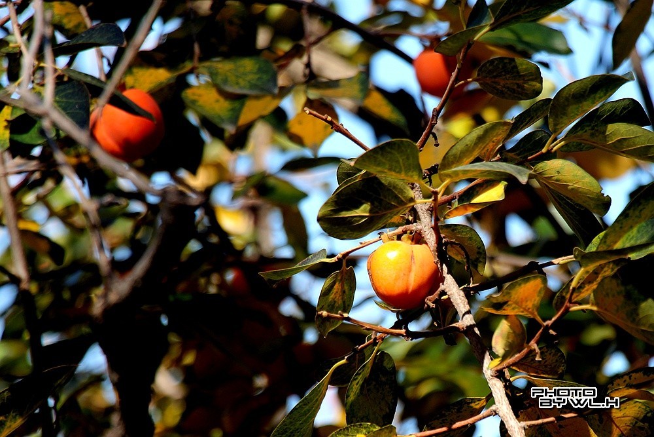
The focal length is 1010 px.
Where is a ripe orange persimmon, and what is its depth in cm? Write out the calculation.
Position in the image: (403, 274)
Opposite edges: (367, 261), (437, 285)
Apparent size = sqrt((437 - 367)^2 + (285 - 261)^2) = 74 px
Actual size ≈ 6.3 cm
Distance from the camera = focal length * actual size / apparent size = 1010 * 6.3 / 74 = 86.0 cm
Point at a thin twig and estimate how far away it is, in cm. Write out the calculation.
Position in the image: (337, 127)
Opposite edges: (305, 107), (369, 149)
Apparent size = sqrt((369 - 305)^2 + (149 - 107)^2) = 77 px
Actual size ≈ 6.7 cm
Distance from the camera = focal length * actual size / apparent size = 1010 * 6.7 / 77 = 87.9 cm
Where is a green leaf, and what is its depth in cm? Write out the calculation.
Position in the image: (363, 206)
Opposite edges: (319, 223), (409, 189)
Apparent size = sqrt((409 - 319)^2 + (223 - 189)^2) = 96 px
Actual size ≈ 7.9 cm
Distance from the camera = focal length * actual size / apparent size = 1010 * 7.9 / 96 = 83.1 cm
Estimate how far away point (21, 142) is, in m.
1.14
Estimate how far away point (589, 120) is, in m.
0.86
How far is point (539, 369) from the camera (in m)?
0.87
